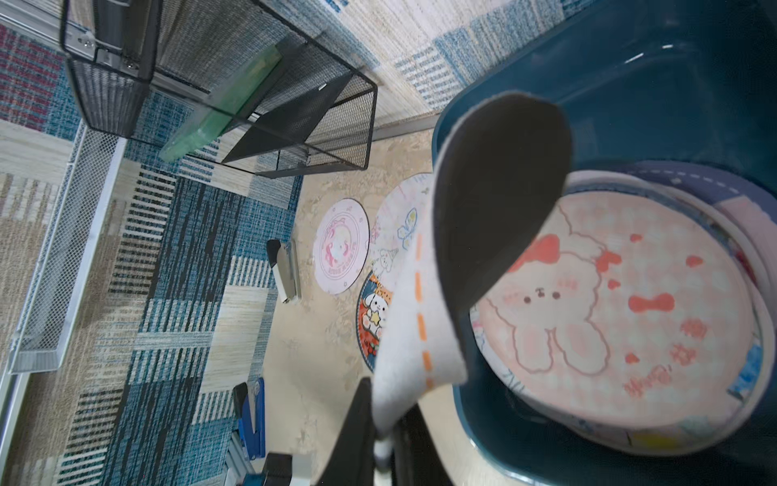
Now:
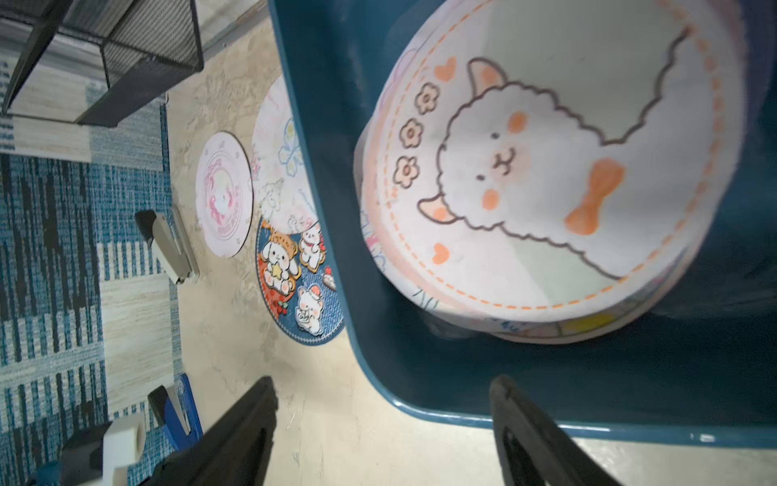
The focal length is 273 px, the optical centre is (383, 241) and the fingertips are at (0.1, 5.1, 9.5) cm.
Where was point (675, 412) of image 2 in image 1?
out of view
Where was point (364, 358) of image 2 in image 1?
[465, 415]
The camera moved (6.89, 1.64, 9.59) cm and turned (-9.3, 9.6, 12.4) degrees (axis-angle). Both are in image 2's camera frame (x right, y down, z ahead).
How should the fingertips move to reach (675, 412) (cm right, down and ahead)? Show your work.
Match in image 1: out of view, so can't triangulate
Estimated depth ≈ 10.5 cm
Right of the camera ≈ 11.3 cm
Down from the camera ≈ 6.1 cm
From the fingertips = (right, down, depth) − fingertips = (11.3, 6.1, 10.5) − (0.1, 5.1, 9.5) = (11.2, 1.0, 1.0) cm
Would the fingertips close on that exact spot? no
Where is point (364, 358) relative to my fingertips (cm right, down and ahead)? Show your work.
Match in image 1: (465, 415)
Lens distortion: small
With the camera's turn undone = (465, 415) rotated by (9.3, -9.6, -12.4) degrees = (440, 339)
Shift in x = 440 − 364 = 76 px
Pixels from centre = 440 − 383 = 57 px
Depth = (focal length × move right − pixels from centre × move ahead) / shift = (273 × 6.89 − 57 × 9.59) / 76 = (1880.97 − 546.63) / 76 = 1334.34 / 76 = 17.6 cm
Right of the camera ≈ -1.2 cm
Down from the camera ≈ 7.0 cm
From the fingertips = (right, down, depth) − fingertips = (-1.2, 7.0, 17.6) − (0.1, 5.1, 9.5) = (-1.3, 1.9, 8.1) cm
Would the fingertips close on that exact spot? no
